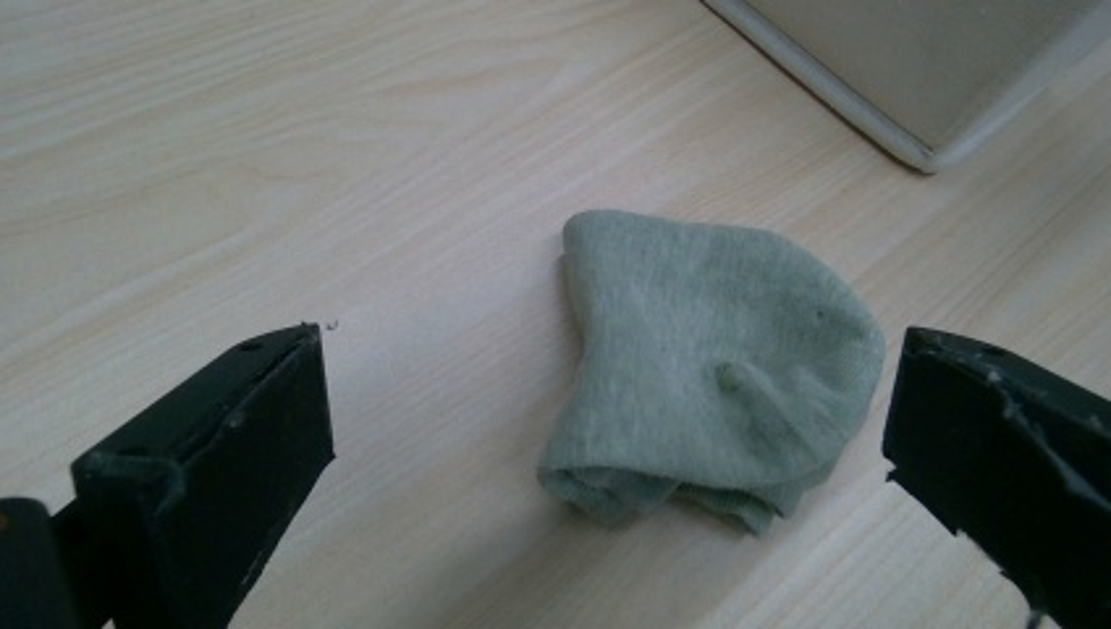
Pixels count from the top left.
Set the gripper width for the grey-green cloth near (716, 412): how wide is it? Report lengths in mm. 66 millimetres
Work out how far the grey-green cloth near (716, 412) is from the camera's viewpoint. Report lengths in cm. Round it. 13 centimetres
